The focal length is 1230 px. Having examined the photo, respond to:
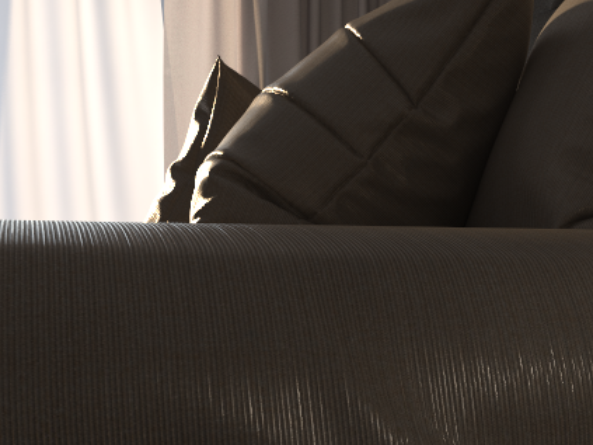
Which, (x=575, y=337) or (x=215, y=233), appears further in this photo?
(x=215, y=233)

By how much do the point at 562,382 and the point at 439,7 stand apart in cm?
78

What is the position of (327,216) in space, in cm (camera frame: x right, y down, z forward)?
(4, -1, 146)

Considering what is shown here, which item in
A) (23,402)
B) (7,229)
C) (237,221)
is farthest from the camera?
(237,221)

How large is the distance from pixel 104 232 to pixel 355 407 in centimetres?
23

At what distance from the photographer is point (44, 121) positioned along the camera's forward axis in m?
4.18

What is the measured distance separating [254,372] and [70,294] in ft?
0.40

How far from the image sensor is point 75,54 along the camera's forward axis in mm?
4198

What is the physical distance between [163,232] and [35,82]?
3422 millimetres

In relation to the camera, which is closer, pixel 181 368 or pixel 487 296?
pixel 181 368

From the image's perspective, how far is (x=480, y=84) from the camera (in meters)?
1.48

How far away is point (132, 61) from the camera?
4.27m

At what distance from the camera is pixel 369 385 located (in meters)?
0.76

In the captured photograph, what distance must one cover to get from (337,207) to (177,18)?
2.96 metres

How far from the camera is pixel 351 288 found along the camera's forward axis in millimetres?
807

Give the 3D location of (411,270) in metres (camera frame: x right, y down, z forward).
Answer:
(0.08, 0.03, 0.82)

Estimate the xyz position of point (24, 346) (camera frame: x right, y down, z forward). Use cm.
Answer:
(-16, 7, 74)

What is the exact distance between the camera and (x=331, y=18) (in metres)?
4.51

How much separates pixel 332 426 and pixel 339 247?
0.49 feet

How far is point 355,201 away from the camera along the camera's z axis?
4.83 ft

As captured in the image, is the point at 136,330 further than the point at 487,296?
No

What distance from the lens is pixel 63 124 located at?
416cm

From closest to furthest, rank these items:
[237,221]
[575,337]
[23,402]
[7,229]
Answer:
[23,402] < [575,337] < [7,229] < [237,221]
